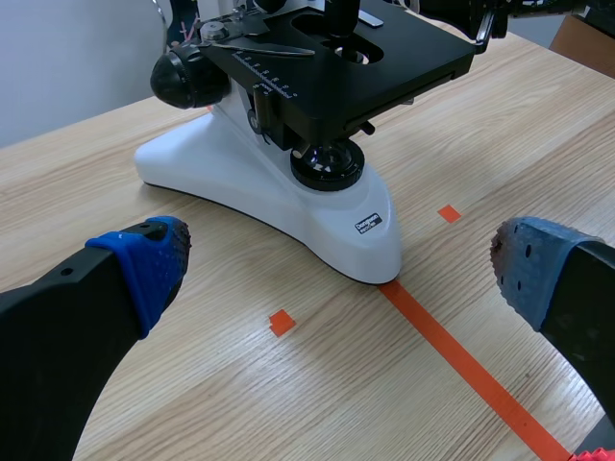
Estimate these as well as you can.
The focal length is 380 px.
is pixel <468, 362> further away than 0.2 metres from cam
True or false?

true

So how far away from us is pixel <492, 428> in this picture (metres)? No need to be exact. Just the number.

0.28

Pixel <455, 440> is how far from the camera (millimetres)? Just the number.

270

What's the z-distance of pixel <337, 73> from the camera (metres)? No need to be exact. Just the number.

0.23

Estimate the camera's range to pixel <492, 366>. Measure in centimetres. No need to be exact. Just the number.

30

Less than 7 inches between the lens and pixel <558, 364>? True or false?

false

